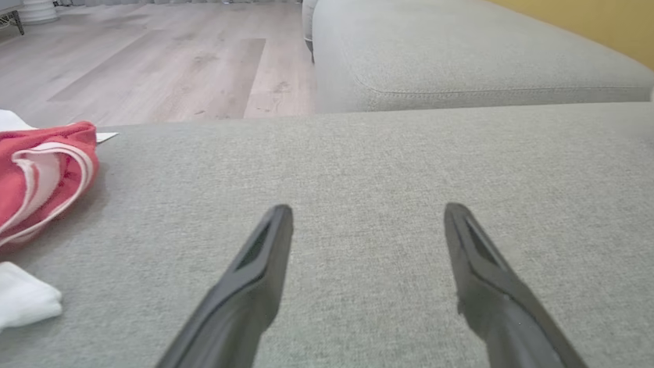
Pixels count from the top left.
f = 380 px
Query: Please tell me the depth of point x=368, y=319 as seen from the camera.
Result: 16.4 centimetres
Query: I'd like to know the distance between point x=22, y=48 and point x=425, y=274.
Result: 267.8 centimetres
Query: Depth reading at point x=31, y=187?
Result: 22.5 centimetres
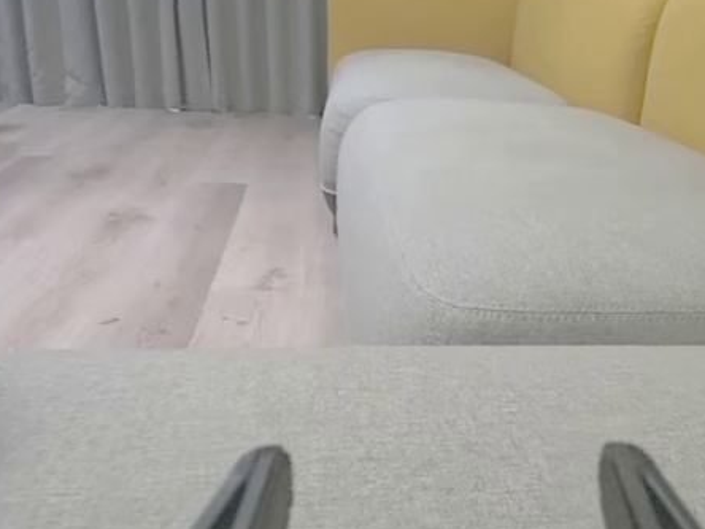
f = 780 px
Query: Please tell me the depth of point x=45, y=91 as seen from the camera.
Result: 368.0 centimetres
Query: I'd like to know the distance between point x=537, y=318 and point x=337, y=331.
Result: 79.4 centimetres
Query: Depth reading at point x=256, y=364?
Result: 40.5 centimetres
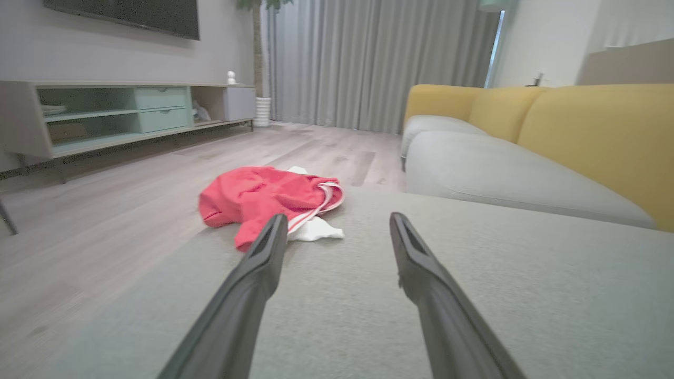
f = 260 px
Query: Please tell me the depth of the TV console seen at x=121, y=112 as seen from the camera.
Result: 155.5 centimetres
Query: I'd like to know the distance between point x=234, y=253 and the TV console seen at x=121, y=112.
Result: 185.4 centimetres
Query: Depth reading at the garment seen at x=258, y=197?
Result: 30.9 centimetres
